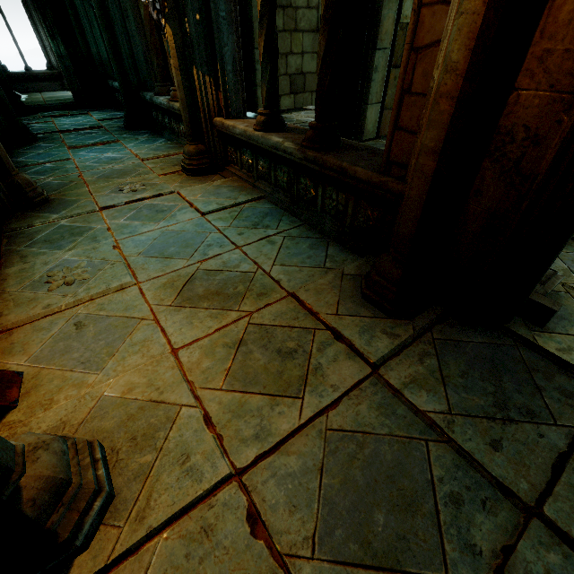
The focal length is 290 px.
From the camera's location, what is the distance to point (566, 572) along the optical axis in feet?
3.73

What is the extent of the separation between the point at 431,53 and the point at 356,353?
76.9 inches

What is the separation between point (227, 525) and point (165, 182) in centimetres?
431

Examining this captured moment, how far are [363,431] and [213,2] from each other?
467 centimetres

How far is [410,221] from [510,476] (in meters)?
1.45

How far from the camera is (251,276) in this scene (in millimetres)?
2604

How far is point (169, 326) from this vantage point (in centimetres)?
214

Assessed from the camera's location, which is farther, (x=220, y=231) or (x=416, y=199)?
(x=220, y=231)

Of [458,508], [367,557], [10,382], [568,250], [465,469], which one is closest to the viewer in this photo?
[367,557]

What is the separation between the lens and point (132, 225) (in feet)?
11.0

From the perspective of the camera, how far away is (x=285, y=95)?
357 inches

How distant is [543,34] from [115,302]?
3.03 meters

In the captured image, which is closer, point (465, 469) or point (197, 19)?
point (465, 469)

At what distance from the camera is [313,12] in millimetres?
8273

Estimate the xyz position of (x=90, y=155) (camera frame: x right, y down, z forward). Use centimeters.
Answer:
(-386, -258, 562)

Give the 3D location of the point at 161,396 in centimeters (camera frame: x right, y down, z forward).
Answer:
(-73, 64, 168)

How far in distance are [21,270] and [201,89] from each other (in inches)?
127

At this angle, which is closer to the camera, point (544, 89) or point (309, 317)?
point (544, 89)

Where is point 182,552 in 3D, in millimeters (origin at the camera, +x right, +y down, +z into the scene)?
(-432, 1100, 1188)

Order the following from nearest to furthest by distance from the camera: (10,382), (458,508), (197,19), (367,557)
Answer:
(367,557), (458,508), (10,382), (197,19)

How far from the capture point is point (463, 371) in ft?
6.03

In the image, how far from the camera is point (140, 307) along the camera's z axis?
2.31 meters

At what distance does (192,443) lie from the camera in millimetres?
1479
